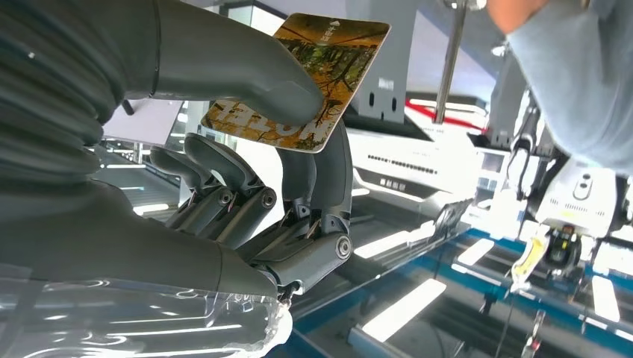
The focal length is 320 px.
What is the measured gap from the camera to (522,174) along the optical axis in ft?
6.18

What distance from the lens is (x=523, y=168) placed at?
1.88m
